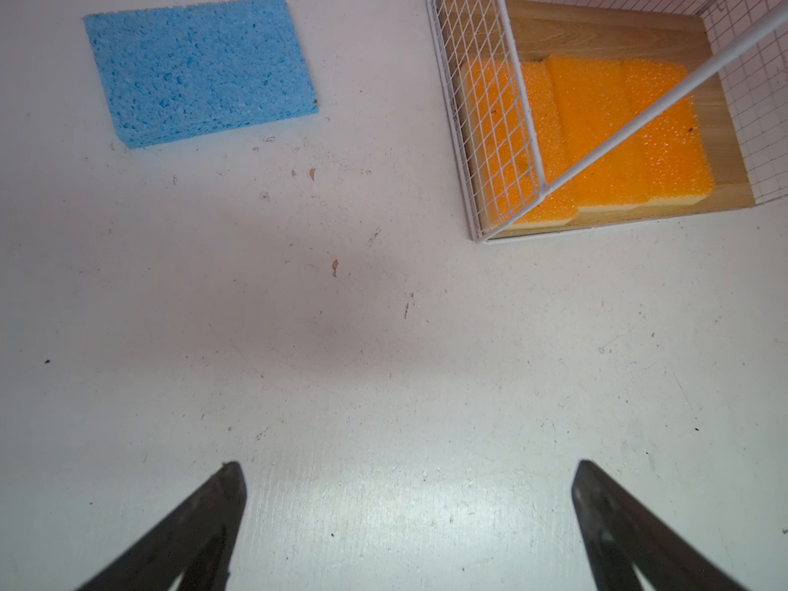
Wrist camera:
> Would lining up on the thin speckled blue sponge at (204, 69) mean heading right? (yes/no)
no
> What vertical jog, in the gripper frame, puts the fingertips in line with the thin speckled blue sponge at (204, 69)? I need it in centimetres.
The gripper should go 11 cm up.
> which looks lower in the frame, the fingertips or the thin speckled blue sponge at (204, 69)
The fingertips are lower in the frame.
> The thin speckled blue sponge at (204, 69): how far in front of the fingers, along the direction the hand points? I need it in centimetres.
The thin speckled blue sponge at (204, 69): 19 cm.
